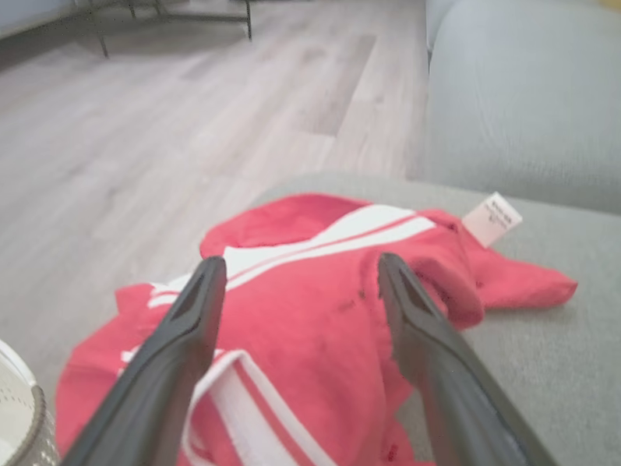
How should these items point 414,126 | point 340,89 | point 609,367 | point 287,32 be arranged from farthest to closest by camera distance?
point 287,32, point 340,89, point 414,126, point 609,367

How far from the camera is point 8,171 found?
1013 mm

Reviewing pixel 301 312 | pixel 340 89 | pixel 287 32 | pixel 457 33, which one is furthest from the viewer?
pixel 287 32

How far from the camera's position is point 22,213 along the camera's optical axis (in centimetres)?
88.5

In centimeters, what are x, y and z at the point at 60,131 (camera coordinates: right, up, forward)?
(-81.2, 33.1, 119.6)

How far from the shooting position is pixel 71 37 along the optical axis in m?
1.983

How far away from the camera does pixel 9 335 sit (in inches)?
25.26

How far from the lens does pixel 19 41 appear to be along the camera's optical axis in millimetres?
1944

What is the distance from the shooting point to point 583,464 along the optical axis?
0.575 feet

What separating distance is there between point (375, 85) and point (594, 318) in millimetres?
1452

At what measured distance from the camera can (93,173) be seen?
3.343ft

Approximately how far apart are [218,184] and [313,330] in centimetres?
92.0

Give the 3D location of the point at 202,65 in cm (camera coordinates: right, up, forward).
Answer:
(-47.7, 74.5, 167.0)

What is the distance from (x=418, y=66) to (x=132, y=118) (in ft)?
4.063

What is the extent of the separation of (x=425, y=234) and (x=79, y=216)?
36.11 inches

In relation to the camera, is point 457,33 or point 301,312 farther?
point 457,33

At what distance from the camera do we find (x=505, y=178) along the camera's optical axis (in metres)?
0.491

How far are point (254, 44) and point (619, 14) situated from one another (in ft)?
4.873

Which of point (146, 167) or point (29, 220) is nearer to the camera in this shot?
point (29, 220)

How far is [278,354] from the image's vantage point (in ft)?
0.393

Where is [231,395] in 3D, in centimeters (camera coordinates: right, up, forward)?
(-2.3, -4.6, 10.7)

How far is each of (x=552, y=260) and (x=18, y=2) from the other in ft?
7.224

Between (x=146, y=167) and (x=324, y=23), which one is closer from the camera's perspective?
(x=146, y=167)
